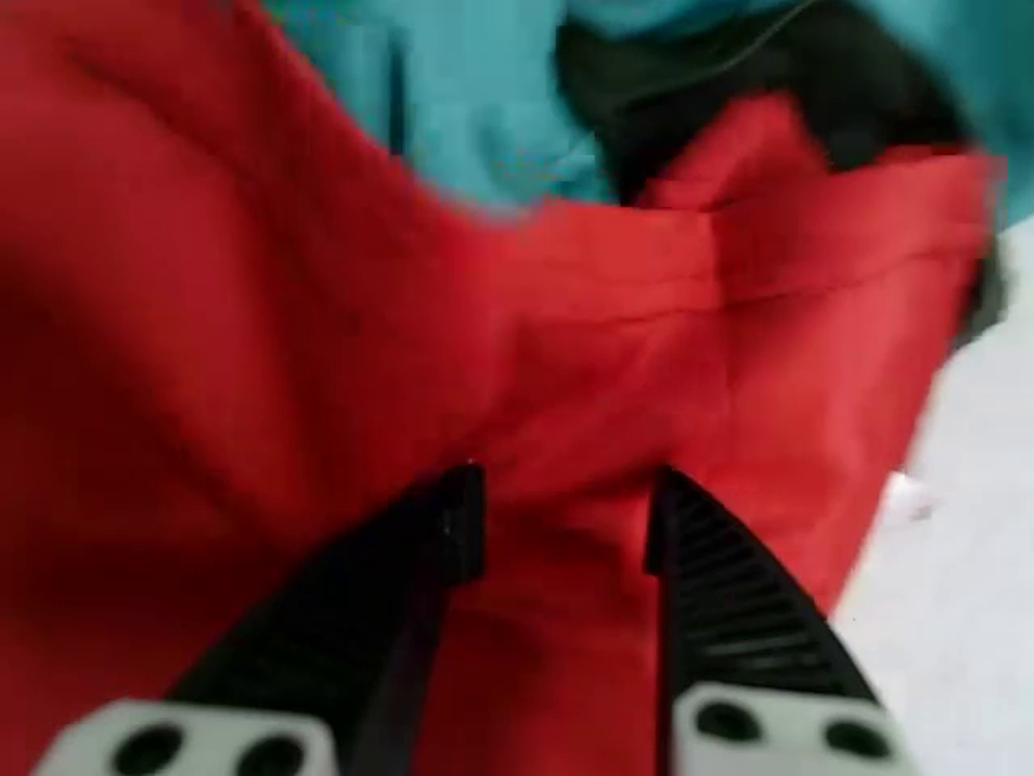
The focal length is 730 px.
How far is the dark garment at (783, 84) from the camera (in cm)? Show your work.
True size ≈ 6.6 cm
Edge pixels: (577, 115), (921, 64)
Size in pixels = √((921 - 577)² + (115 - 64)²) = 348 px
Depth = focal length · true size / size in pixels = 730 · 6.6 / 348 = 13.8 cm
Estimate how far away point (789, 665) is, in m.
0.084
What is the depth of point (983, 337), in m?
0.156
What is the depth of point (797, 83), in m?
0.141
